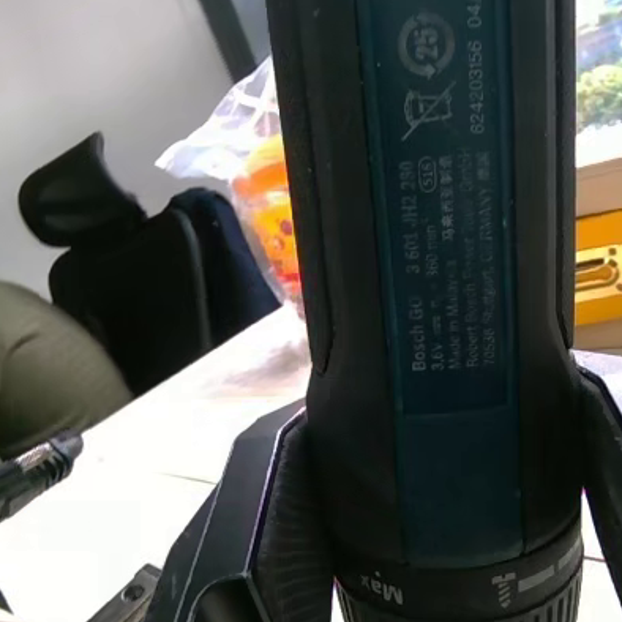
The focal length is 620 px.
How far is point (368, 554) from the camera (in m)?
0.081
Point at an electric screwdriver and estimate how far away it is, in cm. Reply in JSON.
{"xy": [430, 112], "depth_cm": 6.2}
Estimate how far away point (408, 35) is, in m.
0.060
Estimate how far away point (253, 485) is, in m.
0.071
